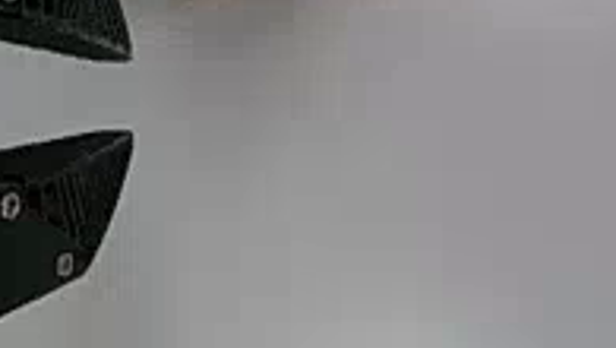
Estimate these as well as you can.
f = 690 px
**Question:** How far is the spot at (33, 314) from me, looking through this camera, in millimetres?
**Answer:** Approximately 282 millimeters

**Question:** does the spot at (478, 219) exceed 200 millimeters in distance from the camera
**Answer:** Yep

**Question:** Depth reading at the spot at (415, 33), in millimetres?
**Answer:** Approximately 328 millimeters

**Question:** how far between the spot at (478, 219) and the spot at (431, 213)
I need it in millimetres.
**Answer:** Approximately 29 millimeters

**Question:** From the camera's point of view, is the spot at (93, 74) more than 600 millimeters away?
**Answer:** Nope

